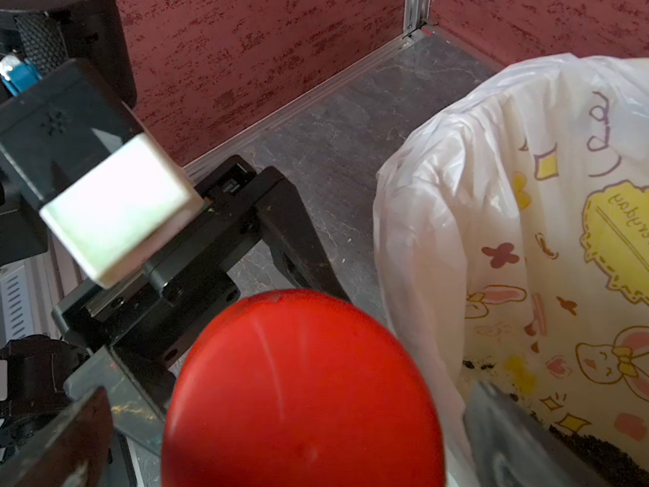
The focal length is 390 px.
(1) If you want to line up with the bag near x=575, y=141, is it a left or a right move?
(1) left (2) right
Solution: (2) right
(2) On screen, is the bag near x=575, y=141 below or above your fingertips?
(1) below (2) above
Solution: (2) above
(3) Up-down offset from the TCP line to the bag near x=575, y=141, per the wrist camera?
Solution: Up: 0.005 m.
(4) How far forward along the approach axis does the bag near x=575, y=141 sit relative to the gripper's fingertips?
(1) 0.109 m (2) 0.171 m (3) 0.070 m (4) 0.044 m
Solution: (2) 0.171 m
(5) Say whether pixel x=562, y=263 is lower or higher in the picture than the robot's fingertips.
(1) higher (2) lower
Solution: (1) higher
